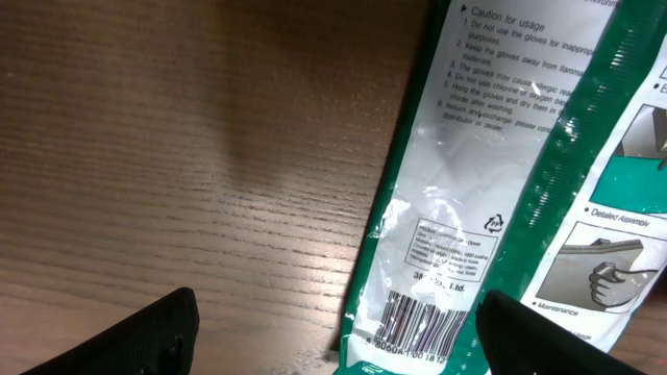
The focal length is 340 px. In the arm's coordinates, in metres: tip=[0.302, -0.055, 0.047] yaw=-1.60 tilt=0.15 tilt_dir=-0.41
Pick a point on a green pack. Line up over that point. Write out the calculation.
Green pack: pixel (490, 198)
Going straight down, the gripper lands at: (326, 227)
Error right in the image ≈ 0.063 m
Error up in the image ≈ 0.018 m
Image right, in the arm's axes = (cos(yaw), sin(yaw)) = (cos(-1.60), sin(-1.60)) = (-0.029, -1.000)
Image up, in the arm's axes = (-sin(yaw), cos(yaw)) = (1.000, -0.029)
Move = error right × image right + error up × image up = 0.063 × (-0.029, -1.000) + 0.018 × (1.000, -0.029) = (0.016, -0.064) m
Goal = tip + move = (0.302, -0.055) + (0.016, -0.064) = (0.318, -0.119) m
Length of the move = √(0.016² + (-0.064)²) = 0.066 m
Lined up already (within 0.02 m)? 0.066 ≥ 0.02, so no
